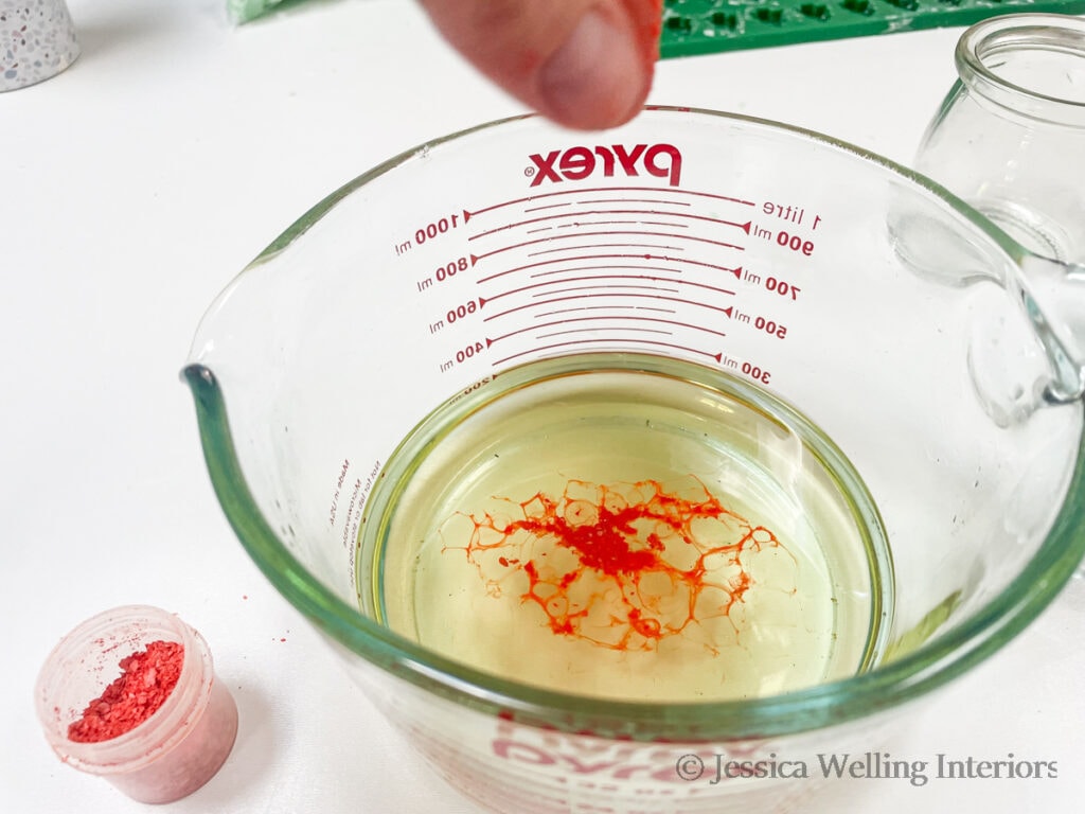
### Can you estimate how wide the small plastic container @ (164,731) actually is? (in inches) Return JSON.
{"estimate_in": 1.4}

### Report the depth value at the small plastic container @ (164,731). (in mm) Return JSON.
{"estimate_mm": 230}

